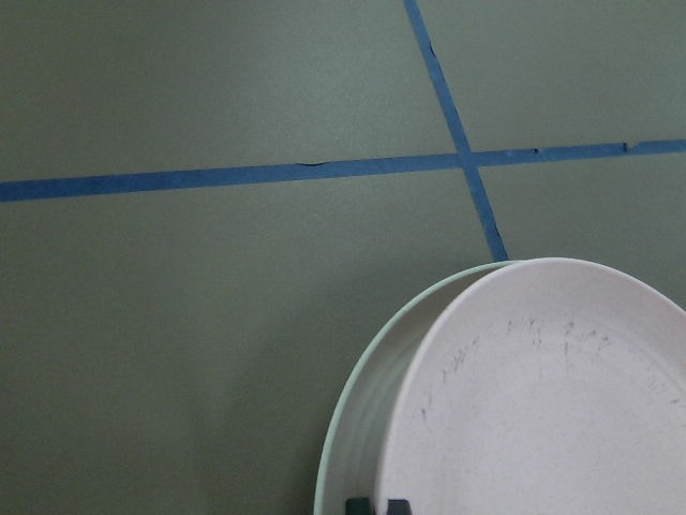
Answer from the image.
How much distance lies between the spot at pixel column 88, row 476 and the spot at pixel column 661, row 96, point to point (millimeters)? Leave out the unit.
421
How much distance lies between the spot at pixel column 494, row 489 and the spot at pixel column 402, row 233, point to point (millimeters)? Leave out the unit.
128
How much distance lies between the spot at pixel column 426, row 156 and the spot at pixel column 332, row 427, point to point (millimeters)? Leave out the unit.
166
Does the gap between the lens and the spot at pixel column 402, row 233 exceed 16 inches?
nope
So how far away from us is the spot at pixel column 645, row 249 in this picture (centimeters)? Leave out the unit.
30.4
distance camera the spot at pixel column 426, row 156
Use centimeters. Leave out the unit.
28.7
